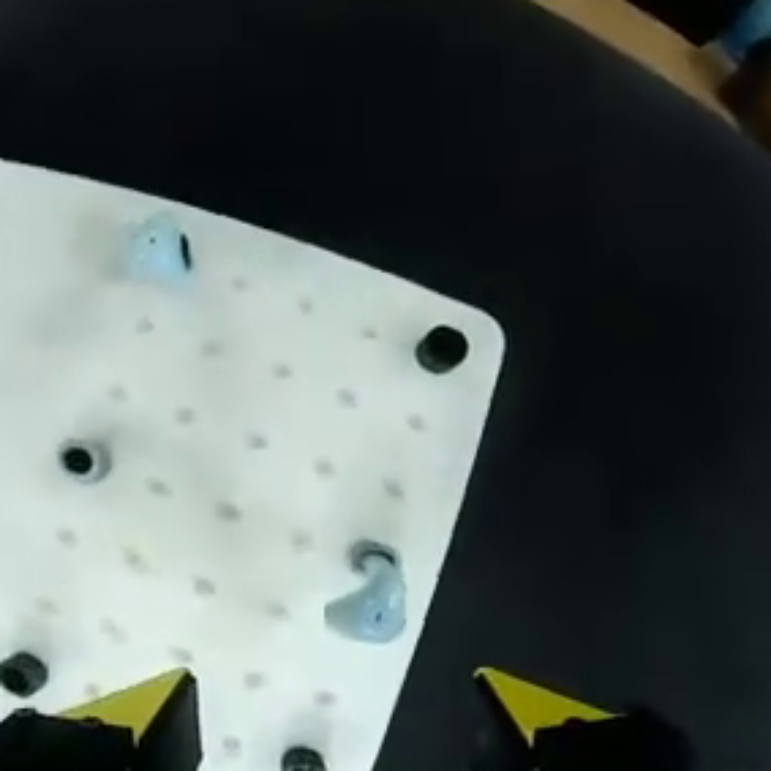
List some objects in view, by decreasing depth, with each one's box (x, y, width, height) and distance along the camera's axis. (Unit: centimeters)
- light blue plastic part: [324, 542, 82, 101]; 11.8 cm
- light blue plastic part: [128, 215, 65, 71]; 11.8 cm

